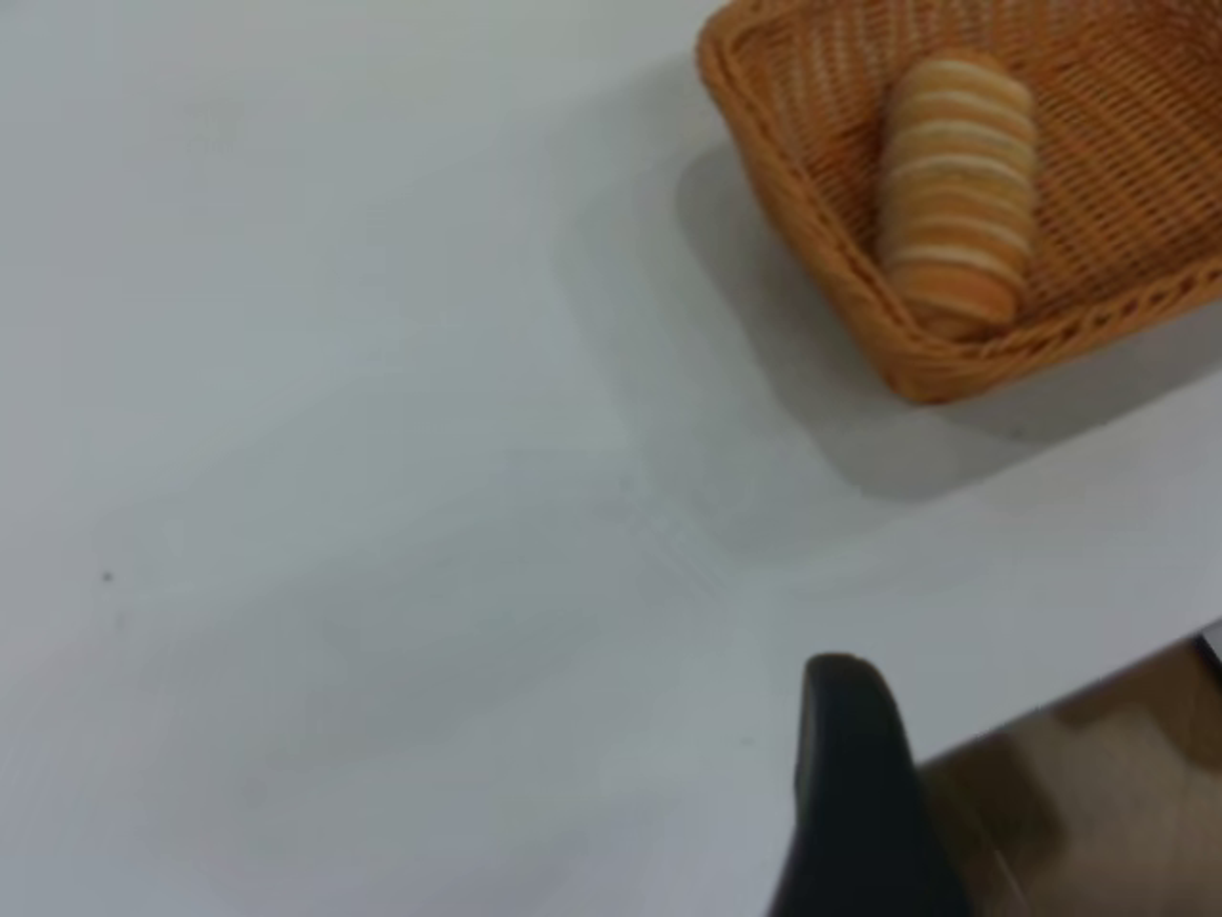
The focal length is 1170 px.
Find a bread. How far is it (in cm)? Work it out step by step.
Location: (959, 191)
Edges: (877, 194), (1037, 194)
Span in the image = 1037 − 877 = 160 px
Real span ≈ 6.5 cm
Depth = focal length × real span / span in the image = 1170 × 6.5 / 160 = 47.5 cm
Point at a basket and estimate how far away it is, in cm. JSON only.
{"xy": [764, 155], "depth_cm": 46.0}
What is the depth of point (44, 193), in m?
0.585
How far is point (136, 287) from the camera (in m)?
0.548
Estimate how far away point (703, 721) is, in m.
0.416
